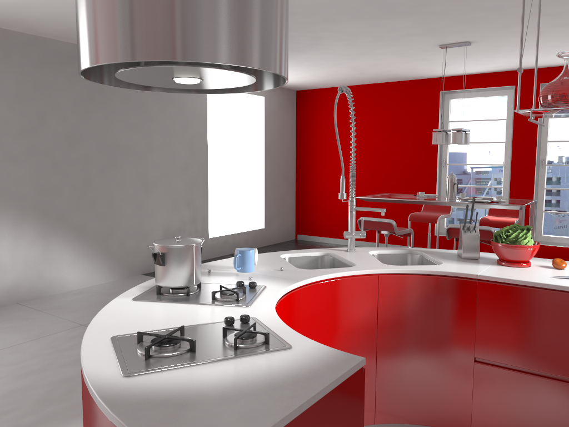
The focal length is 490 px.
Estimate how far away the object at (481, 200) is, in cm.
484.3
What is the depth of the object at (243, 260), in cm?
222.0
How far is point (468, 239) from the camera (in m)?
2.64
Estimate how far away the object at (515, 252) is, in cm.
249.5
